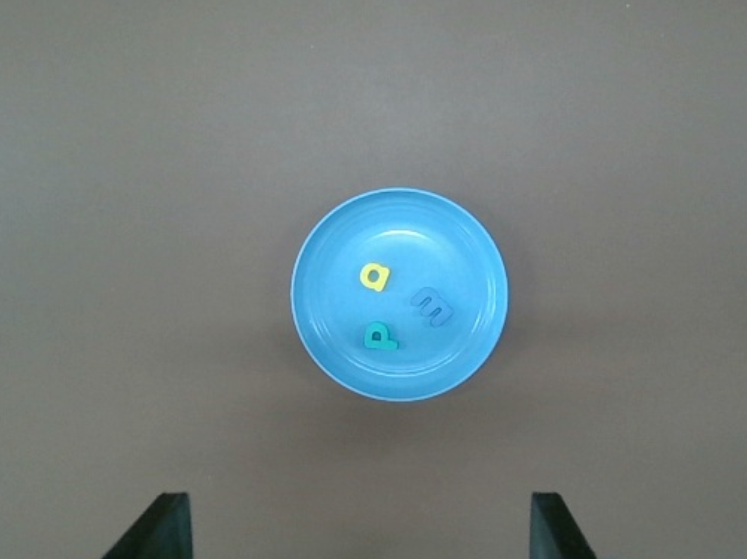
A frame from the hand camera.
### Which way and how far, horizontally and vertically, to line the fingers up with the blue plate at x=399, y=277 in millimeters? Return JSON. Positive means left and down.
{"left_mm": -10, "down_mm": -38}

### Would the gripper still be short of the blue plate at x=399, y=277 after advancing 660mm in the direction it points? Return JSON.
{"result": false}

